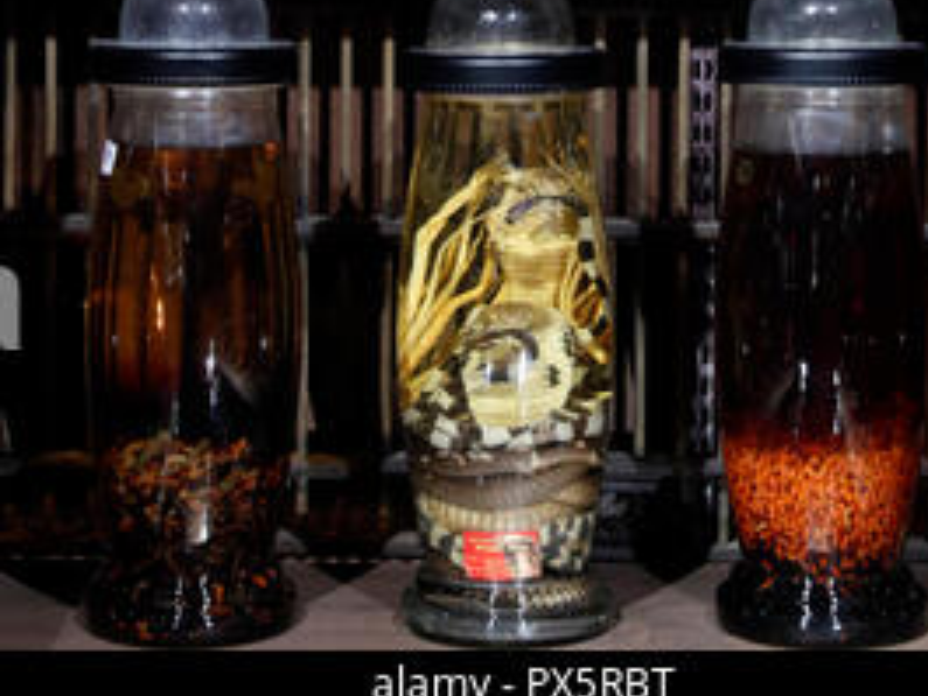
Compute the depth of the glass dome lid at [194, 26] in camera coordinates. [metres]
2.243 m
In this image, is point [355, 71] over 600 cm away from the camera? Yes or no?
No
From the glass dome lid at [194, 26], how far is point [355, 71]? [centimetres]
27.3 cm
